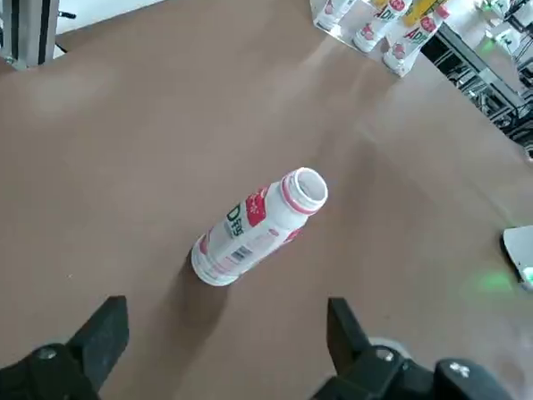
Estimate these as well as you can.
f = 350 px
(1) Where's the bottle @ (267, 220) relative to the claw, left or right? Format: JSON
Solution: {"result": "right"}
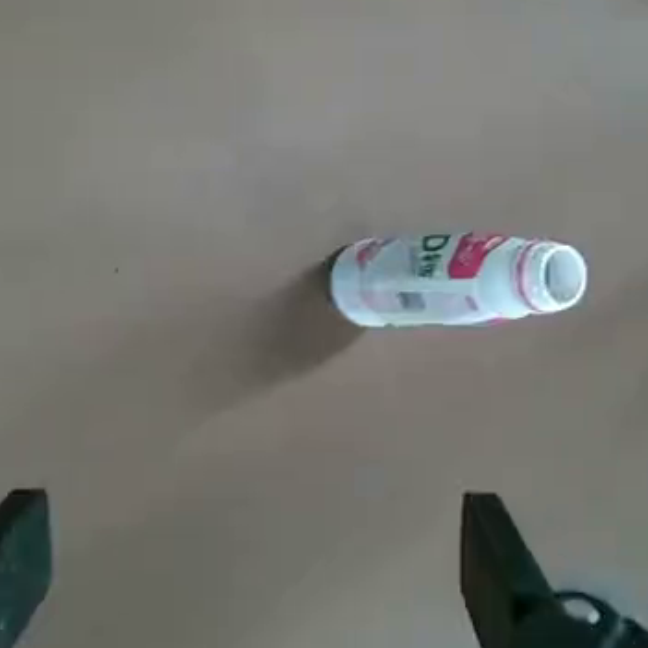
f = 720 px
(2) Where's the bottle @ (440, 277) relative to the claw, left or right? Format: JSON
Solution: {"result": "right"}
